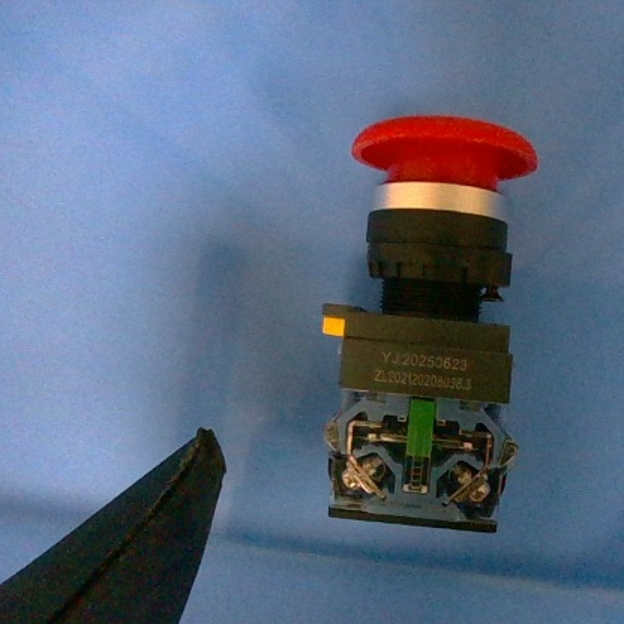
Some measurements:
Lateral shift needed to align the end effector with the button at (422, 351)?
Left 5 mm
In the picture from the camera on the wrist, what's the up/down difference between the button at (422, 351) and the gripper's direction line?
Up 9 mm
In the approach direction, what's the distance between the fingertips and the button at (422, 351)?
Around 14 mm
